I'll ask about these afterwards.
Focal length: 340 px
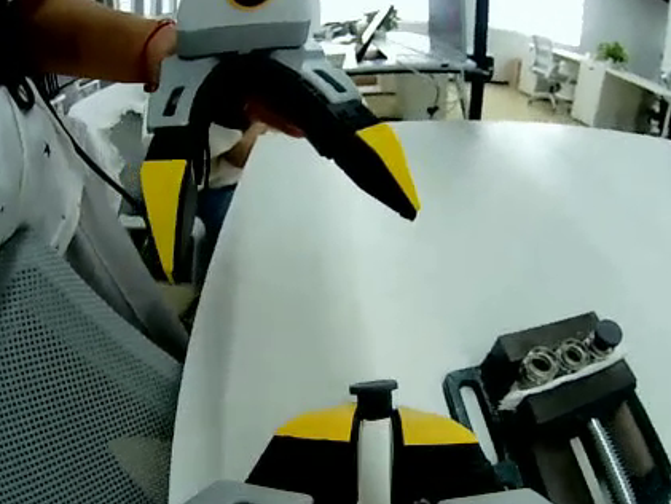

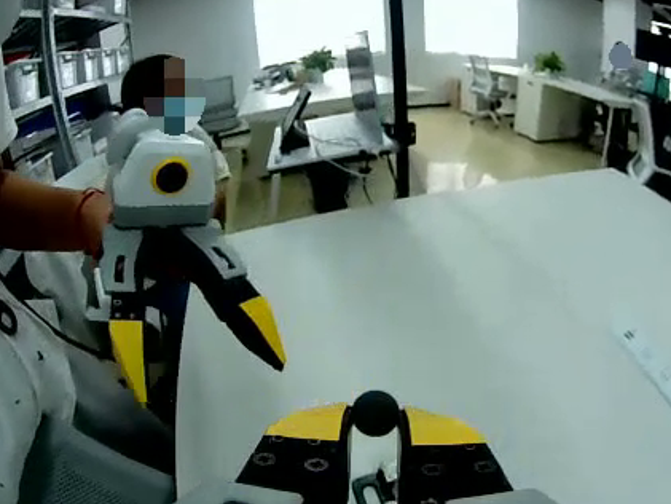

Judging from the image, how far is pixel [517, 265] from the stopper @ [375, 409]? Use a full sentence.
The real-world distance between pixel [517, 265] and the stopper @ [375, 409] is approximately 0.46 m.
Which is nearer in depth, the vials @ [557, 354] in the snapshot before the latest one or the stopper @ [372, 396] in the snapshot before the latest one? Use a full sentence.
Out of the vials @ [557, 354] in the snapshot before the latest one and the stopper @ [372, 396] in the snapshot before the latest one, closest to the camera is the stopper.
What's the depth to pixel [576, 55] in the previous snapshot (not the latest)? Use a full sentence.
Along the camera's viewing axis, pixel [576, 55] in the previous snapshot (not the latest) is 2.69 m out.
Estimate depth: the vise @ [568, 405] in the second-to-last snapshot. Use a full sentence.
From the lens, the vise @ [568, 405] in the second-to-last snapshot is about 0.13 m away.
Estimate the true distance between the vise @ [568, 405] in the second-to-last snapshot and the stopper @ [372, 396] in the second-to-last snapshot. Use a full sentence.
A straight line from the vise @ [568, 405] in the second-to-last snapshot to the stopper @ [372, 396] in the second-to-last snapshot would be 0.11 m long.
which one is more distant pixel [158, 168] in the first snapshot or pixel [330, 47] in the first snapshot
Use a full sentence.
Of pixel [158, 168] in the first snapshot and pixel [330, 47] in the first snapshot, the one farther from the camera is pixel [330, 47] in the first snapshot.
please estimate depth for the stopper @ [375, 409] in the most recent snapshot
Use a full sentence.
As far as I can tell, the stopper @ [375, 409] in the most recent snapshot is 0.11 m from the camera.
